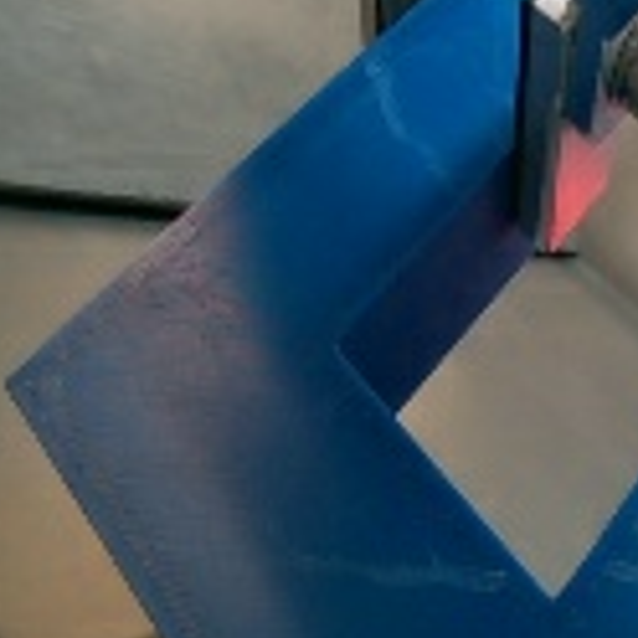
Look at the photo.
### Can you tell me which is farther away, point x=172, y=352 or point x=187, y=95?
Point x=187, y=95

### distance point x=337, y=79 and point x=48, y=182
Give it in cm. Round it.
13 cm

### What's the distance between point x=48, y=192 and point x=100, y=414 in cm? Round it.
14 cm

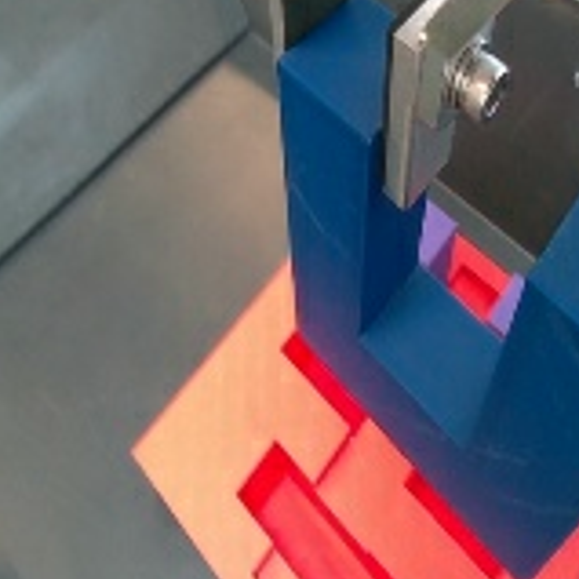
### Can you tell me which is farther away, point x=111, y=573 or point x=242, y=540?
Point x=111, y=573

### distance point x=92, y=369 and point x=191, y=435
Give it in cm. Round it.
13 cm

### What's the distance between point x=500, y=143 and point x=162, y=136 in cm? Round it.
31 cm

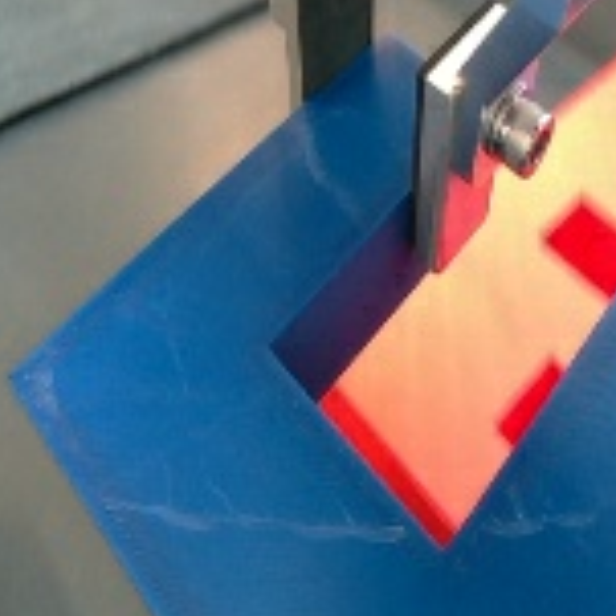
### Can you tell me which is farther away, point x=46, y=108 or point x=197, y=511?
Point x=46, y=108

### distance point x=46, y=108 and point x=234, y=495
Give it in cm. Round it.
31 cm

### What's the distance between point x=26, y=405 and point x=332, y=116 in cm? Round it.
8 cm

